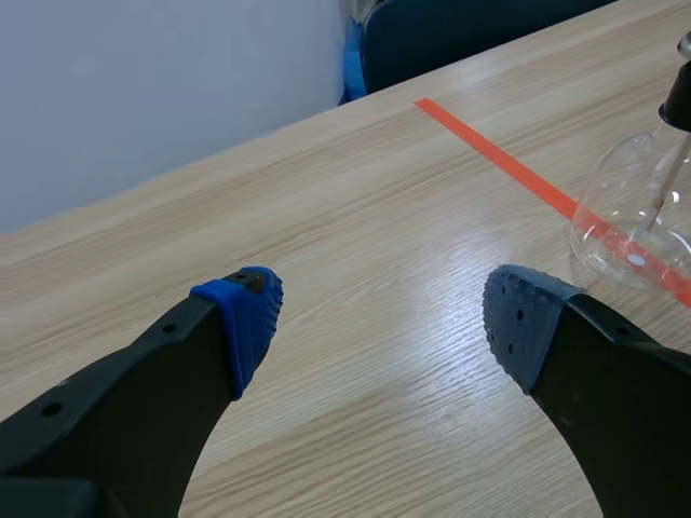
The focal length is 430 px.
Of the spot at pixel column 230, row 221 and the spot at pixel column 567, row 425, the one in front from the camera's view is the spot at pixel column 567, row 425.
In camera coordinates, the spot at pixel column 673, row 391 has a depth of 7 centimetres.
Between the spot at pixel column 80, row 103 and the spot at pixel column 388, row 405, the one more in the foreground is the spot at pixel column 388, row 405.
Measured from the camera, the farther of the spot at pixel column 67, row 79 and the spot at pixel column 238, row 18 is the spot at pixel column 238, row 18.
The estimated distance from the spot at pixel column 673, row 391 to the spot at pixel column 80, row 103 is 87 centimetres.
